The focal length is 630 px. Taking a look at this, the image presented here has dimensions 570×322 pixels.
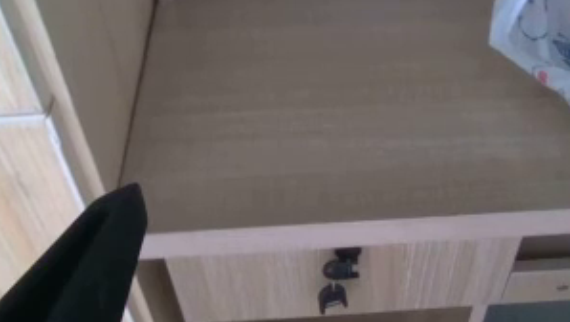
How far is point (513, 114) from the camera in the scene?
21.39 inches

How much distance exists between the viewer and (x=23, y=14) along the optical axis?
358 mm

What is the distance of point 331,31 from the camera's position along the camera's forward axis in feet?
2.100

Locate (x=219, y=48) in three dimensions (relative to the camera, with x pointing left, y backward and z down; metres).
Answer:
(0.062, -0.624, -0.106)

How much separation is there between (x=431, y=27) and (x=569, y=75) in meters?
0.192

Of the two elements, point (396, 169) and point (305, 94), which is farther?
point (305, 94)

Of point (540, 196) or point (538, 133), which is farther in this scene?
point (538, 133)

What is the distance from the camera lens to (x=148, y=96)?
1.884 ft

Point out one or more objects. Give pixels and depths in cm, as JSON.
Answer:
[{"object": "handle", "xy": [333, 273], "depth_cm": 49.1}]

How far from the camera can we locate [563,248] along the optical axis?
53.9 centimetres

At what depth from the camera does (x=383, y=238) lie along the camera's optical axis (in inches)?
18.35

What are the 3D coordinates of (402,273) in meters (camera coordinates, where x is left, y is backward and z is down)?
(-0.102, -0.527, 0.097)

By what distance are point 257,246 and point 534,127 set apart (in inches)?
10.27

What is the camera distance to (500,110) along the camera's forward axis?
54.6 cm

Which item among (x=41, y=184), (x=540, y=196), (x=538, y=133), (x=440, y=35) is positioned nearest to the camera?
(x=41, y=184)

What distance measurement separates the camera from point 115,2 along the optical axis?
0.531 metres

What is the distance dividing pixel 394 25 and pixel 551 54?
0.156m

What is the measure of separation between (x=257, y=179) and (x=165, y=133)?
0.098 metres
